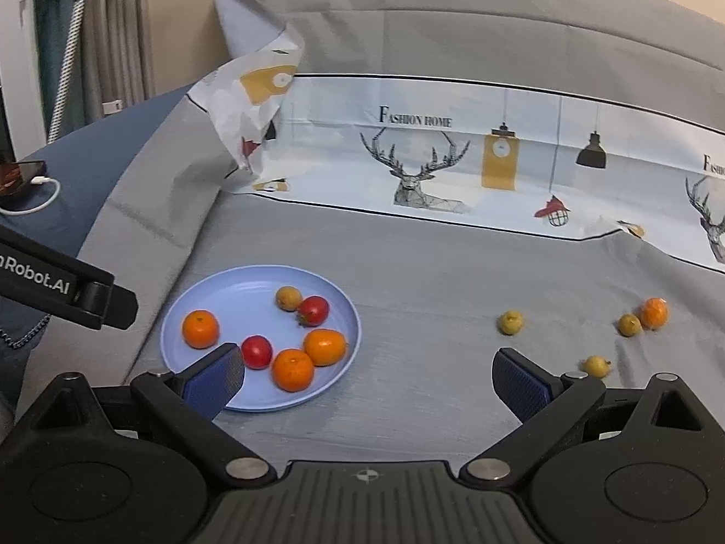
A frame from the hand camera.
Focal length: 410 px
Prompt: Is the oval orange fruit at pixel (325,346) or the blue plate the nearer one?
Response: The oval orange fruit

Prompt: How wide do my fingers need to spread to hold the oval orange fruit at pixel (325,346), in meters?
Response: 0.035 m

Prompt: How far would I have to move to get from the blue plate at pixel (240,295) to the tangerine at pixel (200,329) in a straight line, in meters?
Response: 0.081 m

